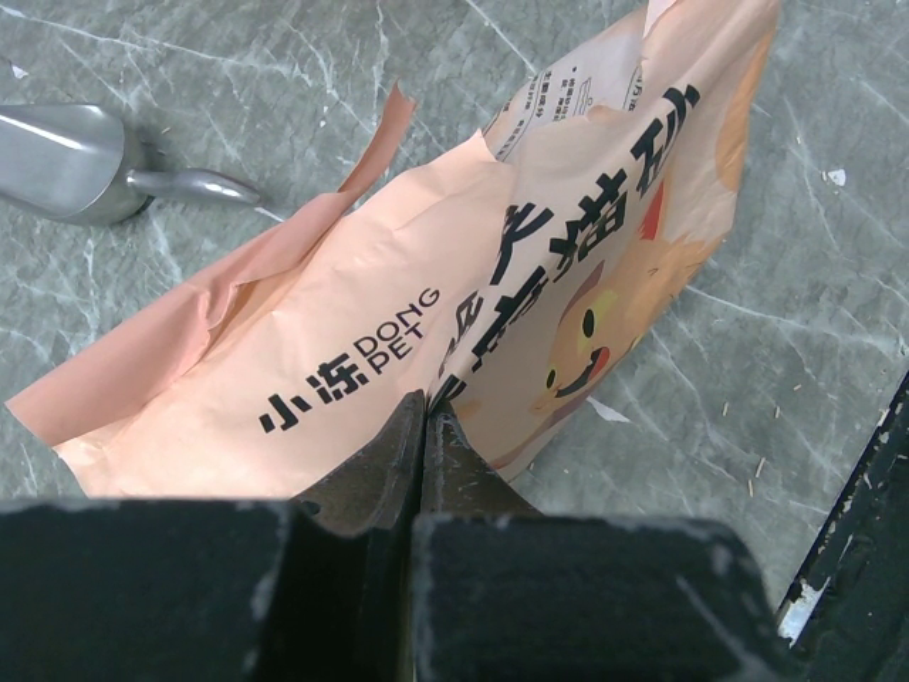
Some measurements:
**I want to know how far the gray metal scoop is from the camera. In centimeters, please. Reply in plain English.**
The gray metal scoop appears at a camera distance of 38.5cm.

